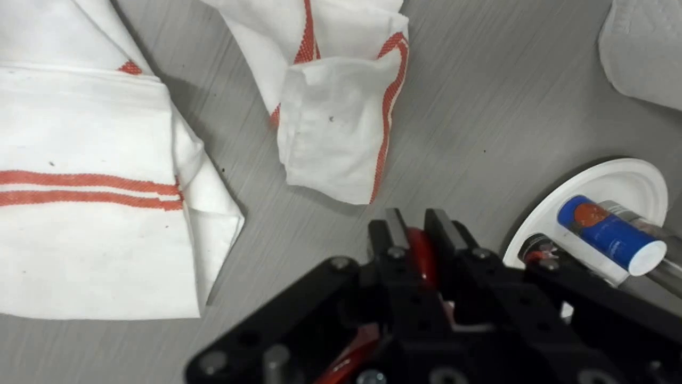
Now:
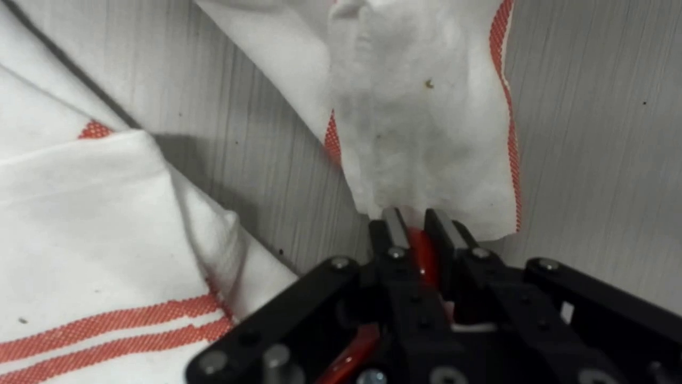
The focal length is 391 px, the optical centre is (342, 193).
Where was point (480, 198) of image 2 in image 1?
[352, 180]
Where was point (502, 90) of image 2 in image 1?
[382, 126]
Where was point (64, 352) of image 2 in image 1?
[71, 189]
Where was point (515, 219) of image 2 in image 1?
[370, 196]
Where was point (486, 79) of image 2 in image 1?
[371, 119]
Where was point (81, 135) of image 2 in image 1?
[120, 68]
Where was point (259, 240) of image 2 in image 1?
[211, 160]
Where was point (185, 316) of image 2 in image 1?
[156, 192]
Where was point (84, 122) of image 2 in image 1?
[125, 61]
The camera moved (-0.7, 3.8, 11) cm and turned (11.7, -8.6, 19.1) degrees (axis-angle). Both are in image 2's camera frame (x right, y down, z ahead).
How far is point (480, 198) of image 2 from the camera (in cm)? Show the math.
Same point in image 1: (352, 180)
Lens distortion: small
Corrected for the turn = (352, 180) rotated by (-11.7, 8.6, -19.1) degrees = (420, 247)
Parallax in x = 420 - 480 = -60 px
Pixels from centre = 420 - 342 = 78 px
Depth = (focal length * move right - pixels from centre * move ahead) / parallax = (391 * (-0.7) - 78 * 11) / (-60) = (-273.7 - 858) / (-60) = -1131.7 / (-60) = 18.9 cm
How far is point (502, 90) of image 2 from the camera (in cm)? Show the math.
Same point in image 1: (382, 126)
Lens distortion: small
Corrected for the turn = (382, 126) rotated by (-11.7, 8.6, -19.1) degrees = (429, 185)
Parallax in y = 185 - 90 = 95 px
Pixels from centre = 185 - 193 = -8 px
Depth = (focal length * move down - pixels from centre * move ahead) / parallax = (391 * 3.8 - (-8) * 11) / 95 = (1485.8 - (-88)) / 95 = 1573.8 / 95 = 16.6 cm
